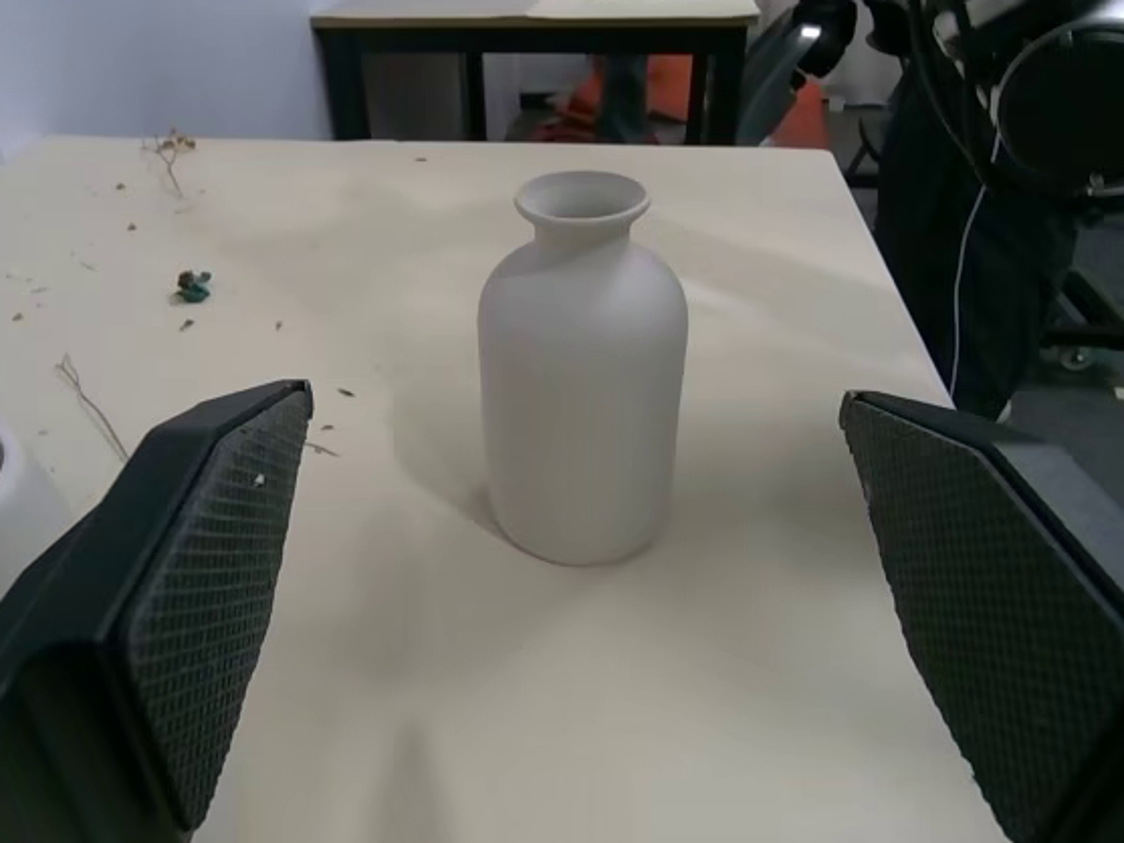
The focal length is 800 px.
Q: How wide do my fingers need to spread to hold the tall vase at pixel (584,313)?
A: About 7 centimeters
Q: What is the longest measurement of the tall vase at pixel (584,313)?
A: About 14 centimeters
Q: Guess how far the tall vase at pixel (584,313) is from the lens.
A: About 25 centimeters
